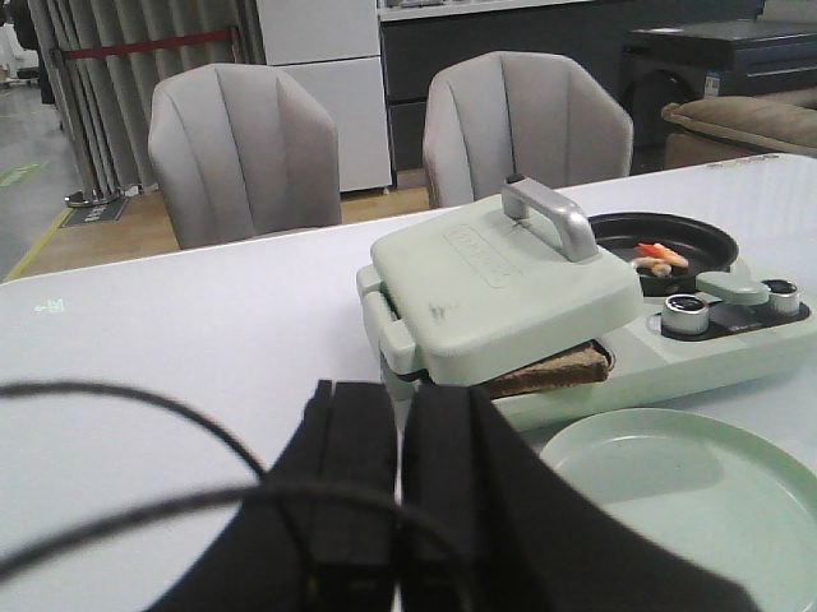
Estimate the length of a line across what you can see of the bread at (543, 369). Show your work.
Actual span ≈ 8.1 cm
Edge pixels: (496, 377), (610, 359)
Span in pixels = √((610 − 496)² + (377 − 359)²) = 115 px
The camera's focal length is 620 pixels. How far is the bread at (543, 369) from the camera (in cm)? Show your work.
Depth = focal length × actual span / span in pixels = 620 × 8.1 / 115 = 43.7 cm
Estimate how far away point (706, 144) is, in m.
1.79
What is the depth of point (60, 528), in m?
0.44
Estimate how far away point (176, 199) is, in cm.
158.3
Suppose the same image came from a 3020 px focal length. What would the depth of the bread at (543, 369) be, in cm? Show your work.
Depth = focal length × actual span / span in pixels = 3020 × 8.1 / 115 = 212.7 cm
